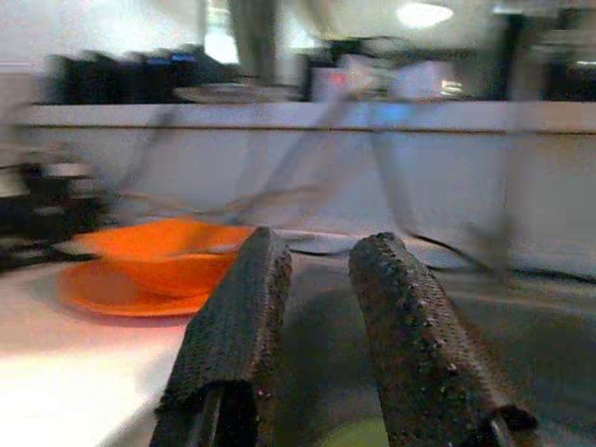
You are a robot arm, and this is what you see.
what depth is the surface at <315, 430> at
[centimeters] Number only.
41
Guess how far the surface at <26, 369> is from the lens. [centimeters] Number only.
27
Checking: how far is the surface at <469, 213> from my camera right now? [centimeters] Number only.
52
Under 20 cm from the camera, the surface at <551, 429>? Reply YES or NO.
NO
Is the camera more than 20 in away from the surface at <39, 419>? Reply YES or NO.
NO
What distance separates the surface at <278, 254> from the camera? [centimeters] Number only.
9
